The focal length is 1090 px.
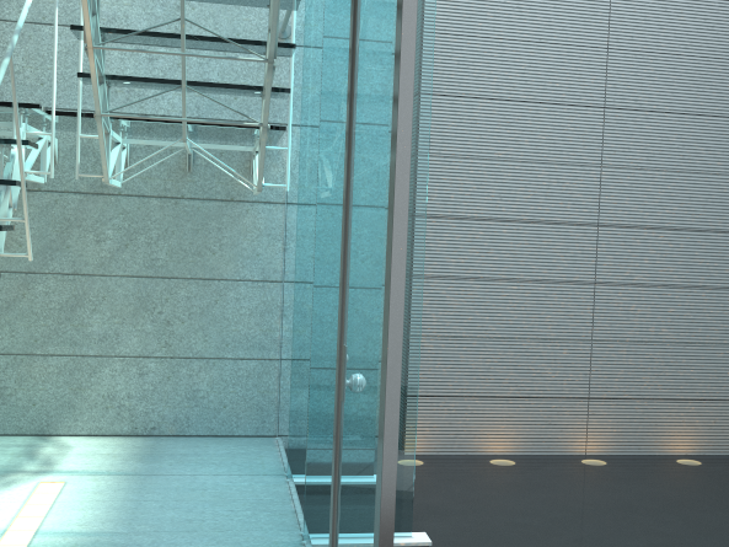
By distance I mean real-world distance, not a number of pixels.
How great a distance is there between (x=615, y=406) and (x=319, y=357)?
2752mm

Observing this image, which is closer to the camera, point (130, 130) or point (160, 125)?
point (160, 125)

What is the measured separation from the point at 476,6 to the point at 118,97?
1.85 metres

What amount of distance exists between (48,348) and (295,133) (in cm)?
169

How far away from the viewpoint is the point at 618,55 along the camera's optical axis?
5.69m

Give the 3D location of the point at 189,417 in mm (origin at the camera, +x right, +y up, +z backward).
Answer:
(-885, -736, -5657)

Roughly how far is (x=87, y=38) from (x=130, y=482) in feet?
6.03

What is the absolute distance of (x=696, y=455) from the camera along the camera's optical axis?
586 cm

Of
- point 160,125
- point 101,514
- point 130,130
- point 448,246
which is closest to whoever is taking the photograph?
point 101,514

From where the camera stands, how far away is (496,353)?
18.6 feet

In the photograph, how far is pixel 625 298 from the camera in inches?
226

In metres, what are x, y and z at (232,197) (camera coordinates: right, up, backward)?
(-0.66, 0.39, -5.64)

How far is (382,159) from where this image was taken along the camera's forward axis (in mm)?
2226

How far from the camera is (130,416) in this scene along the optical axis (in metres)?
5.62

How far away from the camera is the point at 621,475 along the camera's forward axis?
209 inches

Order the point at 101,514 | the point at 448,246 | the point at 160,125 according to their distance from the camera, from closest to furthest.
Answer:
the point at 101,514 → the point at 160,125 → the point at 448,246

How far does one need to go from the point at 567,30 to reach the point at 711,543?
110 inches

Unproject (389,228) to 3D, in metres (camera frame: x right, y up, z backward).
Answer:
(0.05, 0.09, -2.06)

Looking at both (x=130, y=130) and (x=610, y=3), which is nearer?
(x=130, y=130)

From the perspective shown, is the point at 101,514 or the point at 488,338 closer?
the point at 101,514

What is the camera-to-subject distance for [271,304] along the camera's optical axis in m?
5.68

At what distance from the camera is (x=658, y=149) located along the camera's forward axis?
226 inches

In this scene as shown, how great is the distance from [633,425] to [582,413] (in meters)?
0.31
